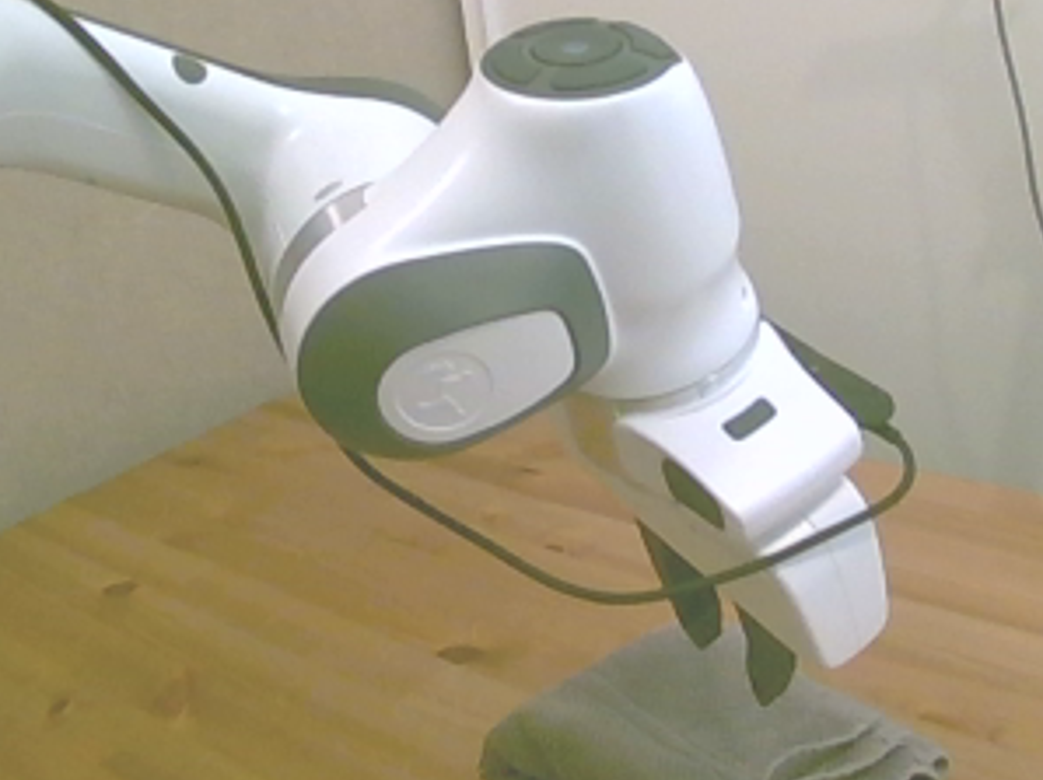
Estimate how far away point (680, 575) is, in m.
0.646
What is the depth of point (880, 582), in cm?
52.9
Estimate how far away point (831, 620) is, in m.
0.519
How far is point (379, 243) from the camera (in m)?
0.463
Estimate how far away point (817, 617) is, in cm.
51.5
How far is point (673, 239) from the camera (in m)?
0.485
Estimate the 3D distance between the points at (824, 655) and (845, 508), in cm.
5.9
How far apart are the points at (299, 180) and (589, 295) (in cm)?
12.4
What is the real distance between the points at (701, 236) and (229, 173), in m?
0.190
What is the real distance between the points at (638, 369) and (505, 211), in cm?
8.9
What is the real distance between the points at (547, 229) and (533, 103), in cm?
4.3
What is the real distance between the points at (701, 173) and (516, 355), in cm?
9.0
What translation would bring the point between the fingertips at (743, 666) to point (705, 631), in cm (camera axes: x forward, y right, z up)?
0.3, -1.8, 1.6
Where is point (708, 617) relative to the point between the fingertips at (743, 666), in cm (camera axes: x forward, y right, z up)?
0.1, -1.7, 2.3
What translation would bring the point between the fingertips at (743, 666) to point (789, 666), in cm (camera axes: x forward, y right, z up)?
-2.9, 1.7, 1.0
